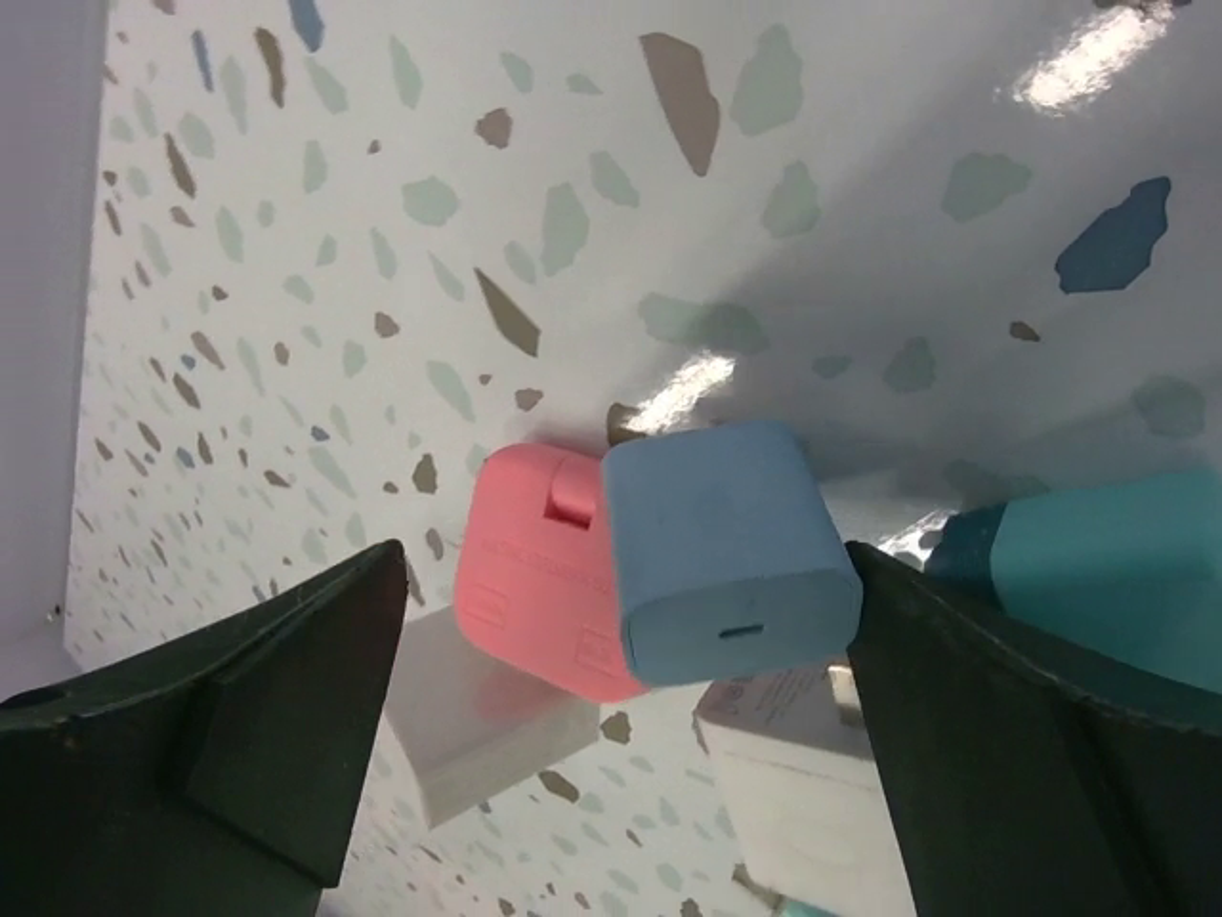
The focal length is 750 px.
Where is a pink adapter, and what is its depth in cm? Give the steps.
Location: (537, 602)
Edge pixels: (508, 448), (556, 684)
Size in the image = sqrt((556 - 508)**2 + (684 - 448)**2) = 241 px
Real size ~ 6.1 cm
Depth = focal length * real size / size in the image = 750 * 6.1 / 241 = 19.0 cm
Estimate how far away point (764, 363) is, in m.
0.16
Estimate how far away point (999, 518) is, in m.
0.14
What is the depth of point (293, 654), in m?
0.10
